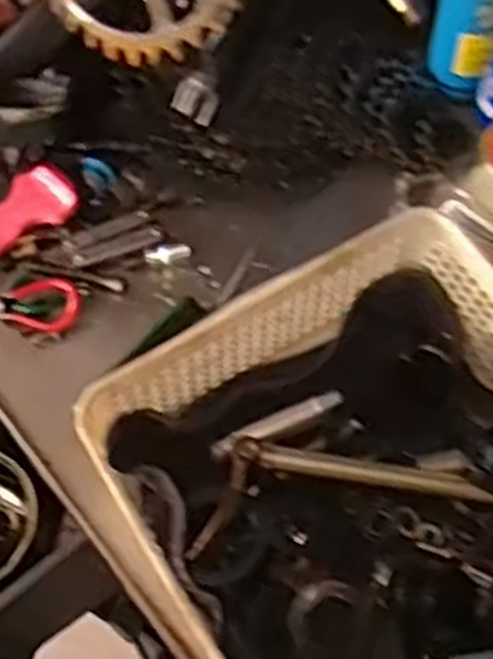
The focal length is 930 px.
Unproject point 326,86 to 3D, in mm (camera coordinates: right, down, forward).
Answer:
(54, -164, 651)

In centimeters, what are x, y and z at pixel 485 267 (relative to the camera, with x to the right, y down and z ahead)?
(13.6, -3.5, 54.2)

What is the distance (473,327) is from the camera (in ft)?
1.84

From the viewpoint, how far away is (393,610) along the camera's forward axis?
494 mm

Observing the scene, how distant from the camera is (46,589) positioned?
2.366ft

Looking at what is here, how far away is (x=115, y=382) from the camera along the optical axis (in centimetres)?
49.6

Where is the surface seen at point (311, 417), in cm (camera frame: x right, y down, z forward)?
(3.9, 5.2, 55.5)

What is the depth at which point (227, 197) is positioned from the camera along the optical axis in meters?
0.64

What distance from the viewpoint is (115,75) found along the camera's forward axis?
62.7cm

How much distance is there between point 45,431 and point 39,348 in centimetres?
5.6

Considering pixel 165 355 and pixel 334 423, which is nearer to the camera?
pixel 165 355

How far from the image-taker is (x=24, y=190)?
24.43 inches

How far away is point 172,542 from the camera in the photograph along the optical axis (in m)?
0.51

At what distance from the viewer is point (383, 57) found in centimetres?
67.0

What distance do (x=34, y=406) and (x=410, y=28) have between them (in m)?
0.38

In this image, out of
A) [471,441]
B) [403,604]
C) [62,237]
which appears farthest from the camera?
[62,237]

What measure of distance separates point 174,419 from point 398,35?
332mm

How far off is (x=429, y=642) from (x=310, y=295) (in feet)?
0.68

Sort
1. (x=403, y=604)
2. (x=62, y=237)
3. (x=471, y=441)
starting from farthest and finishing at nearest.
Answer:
(x=62, y=237), (x=471, y=441), (x=403, y=604)

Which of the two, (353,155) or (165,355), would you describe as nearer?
(165,355)

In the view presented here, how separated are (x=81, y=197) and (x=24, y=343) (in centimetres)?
10.9

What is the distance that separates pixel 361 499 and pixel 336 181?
0.727ft

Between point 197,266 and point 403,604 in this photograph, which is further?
point 197,266
